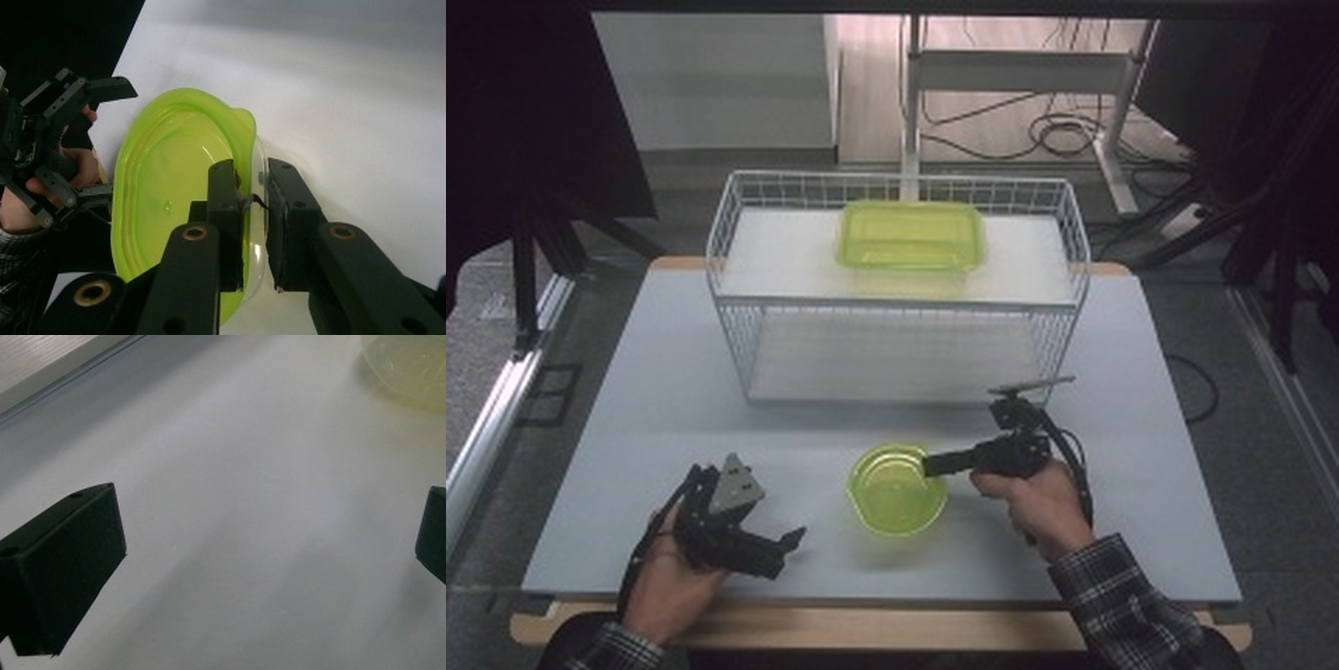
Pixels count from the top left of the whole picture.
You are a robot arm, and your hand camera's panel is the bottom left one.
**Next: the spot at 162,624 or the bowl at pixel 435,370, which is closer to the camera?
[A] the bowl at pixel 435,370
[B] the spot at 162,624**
B

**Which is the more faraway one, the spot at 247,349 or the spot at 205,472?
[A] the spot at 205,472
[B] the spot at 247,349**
B

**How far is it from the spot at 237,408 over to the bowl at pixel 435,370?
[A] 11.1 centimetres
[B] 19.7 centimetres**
A

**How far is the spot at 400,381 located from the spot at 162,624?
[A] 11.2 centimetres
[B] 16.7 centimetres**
B

